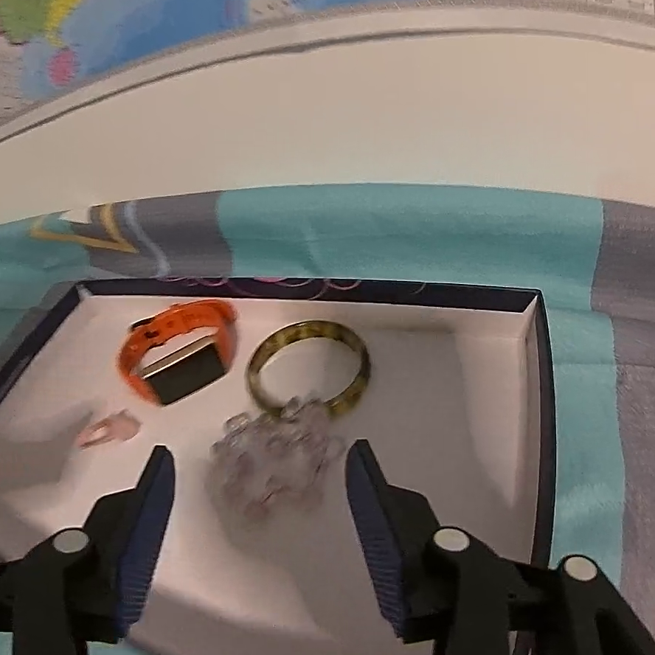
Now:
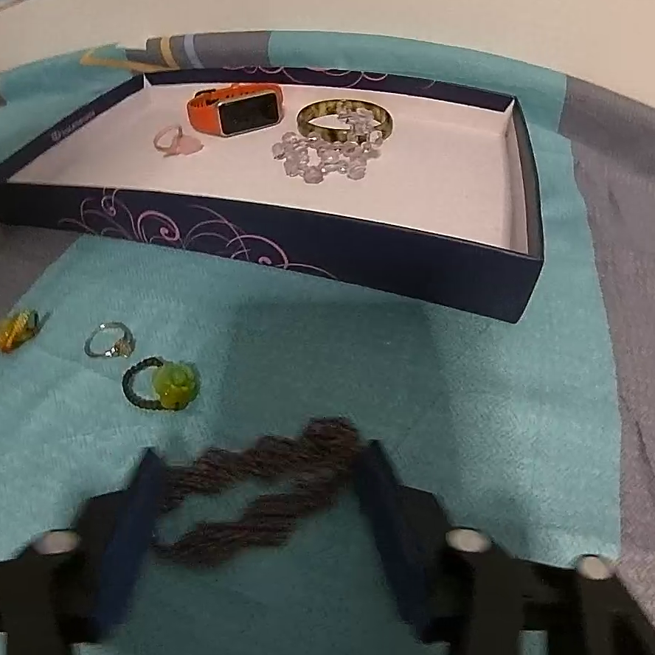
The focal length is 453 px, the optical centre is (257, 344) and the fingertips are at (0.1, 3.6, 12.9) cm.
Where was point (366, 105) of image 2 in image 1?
[337, 331]
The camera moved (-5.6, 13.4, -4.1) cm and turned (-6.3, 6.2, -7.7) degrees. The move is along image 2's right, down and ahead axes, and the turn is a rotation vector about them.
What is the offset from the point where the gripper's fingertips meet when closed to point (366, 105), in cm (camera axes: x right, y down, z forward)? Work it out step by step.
Match in image 1: (337, 331)
Lens distortion: too large to triangulate
Depth: about 27.2 cm
Right of the camera: about 7.4 cm
Down from the camera: about -16.3 cm
From the fingertips = (right, down, depth) - fingertips = (7.4, -16.3, 27.2) - (0.1, 3.6, 12.9) = (7.3, -19.9, 14.3) cm
Between the fingers? no
